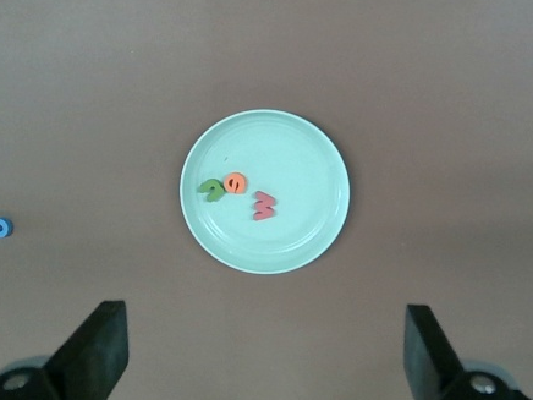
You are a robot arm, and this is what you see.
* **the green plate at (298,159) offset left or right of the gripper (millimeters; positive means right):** 12
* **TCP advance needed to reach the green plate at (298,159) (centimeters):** 40.4
